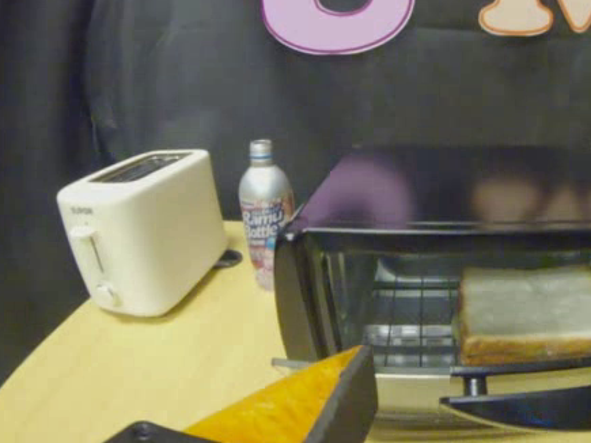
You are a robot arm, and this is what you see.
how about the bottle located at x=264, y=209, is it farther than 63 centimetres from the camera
Nope.
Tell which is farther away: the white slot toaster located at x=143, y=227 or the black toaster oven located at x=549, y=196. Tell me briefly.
The more distant is the white slot toaster.
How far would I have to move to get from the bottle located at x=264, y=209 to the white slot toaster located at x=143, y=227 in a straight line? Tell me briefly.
About 14.1 centimetres.
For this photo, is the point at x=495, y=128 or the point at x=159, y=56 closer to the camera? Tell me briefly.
It looks like the point at x=495, y=128 is nearer.
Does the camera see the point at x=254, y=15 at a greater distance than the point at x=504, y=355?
Yep.
